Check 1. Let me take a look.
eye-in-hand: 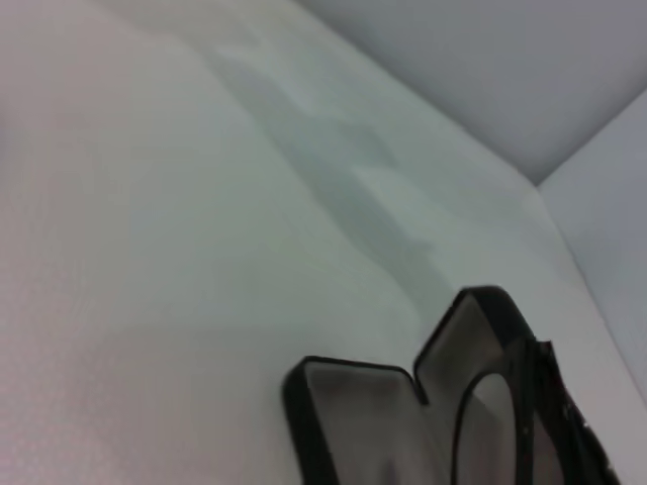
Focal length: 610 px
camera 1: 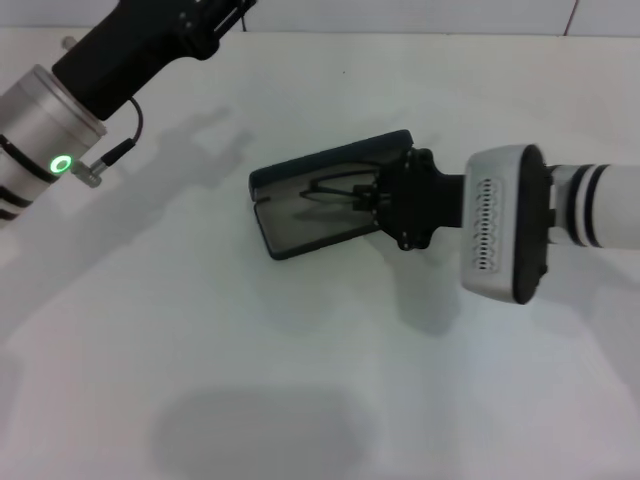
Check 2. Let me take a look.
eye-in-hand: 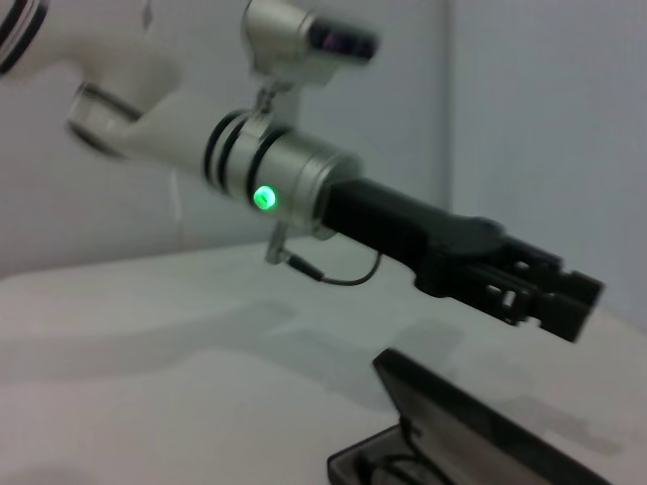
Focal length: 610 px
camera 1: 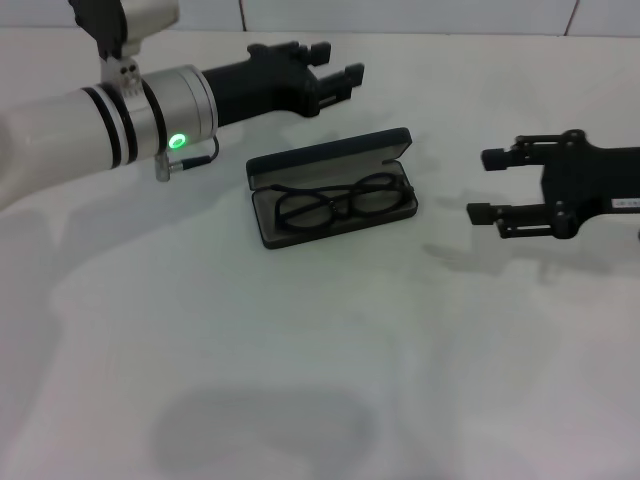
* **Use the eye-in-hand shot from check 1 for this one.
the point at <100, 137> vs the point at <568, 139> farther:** the point at <568, 139>
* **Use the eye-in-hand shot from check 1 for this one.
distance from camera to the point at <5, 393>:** 182 mm
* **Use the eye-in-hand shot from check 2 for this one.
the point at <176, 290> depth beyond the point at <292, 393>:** 198 mm
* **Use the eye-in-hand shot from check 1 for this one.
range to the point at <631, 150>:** 581 mm
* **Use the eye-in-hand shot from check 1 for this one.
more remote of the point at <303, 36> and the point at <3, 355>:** the point at <303, 36>
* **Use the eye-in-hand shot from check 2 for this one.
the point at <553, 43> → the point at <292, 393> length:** 403 mm
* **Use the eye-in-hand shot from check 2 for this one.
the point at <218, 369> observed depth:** 520 mm
